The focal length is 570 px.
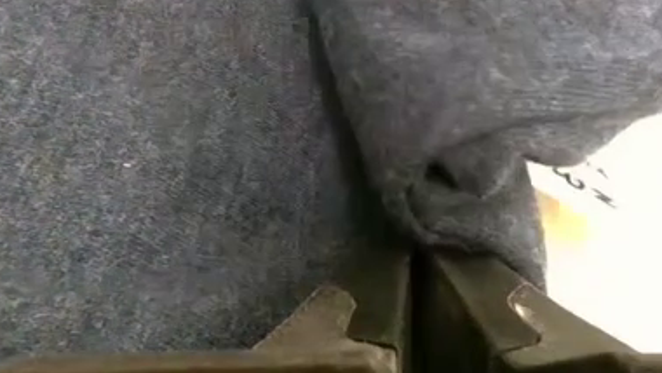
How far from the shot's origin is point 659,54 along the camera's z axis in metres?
0.099

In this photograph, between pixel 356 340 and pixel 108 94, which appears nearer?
pixel 356 340

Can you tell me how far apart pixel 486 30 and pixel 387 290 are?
5.2cm

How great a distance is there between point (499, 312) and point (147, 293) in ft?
0.170

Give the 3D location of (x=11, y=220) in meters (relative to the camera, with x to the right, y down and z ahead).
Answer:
(-0.047, 0.005, 0.085)

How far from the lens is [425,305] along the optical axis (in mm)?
88

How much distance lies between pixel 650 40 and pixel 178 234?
9.0cm

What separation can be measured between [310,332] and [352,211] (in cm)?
4.3

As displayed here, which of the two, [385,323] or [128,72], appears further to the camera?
[128,72]

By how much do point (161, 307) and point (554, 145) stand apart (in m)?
0.071

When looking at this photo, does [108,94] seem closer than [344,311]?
No

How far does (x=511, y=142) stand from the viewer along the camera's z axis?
93mm

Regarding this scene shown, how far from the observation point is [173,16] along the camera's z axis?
106 mm

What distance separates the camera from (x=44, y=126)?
9.1 centimetres

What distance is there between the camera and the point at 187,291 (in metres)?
0.090

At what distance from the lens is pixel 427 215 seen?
0.090 m

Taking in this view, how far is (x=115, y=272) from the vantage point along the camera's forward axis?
3.43 inches

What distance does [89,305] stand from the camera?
8.5 centimetres

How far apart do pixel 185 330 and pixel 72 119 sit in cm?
3.8

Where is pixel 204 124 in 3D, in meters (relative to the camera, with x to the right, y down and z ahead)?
(-0.022, -0.011, 0.101)

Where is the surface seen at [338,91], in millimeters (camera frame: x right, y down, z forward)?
(2, -19, 113)
